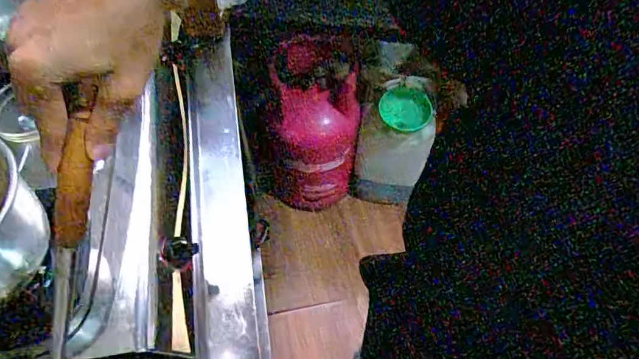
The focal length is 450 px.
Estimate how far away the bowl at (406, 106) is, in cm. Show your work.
Edge pixels: (378, 108), (434, 108)
Real size ~ 16.7 cm
Size in the image = 434 - 378 = 56 px
Depth = focal length * real size / size in the image = 450 * 16.7 / 56 = 134.2 cm
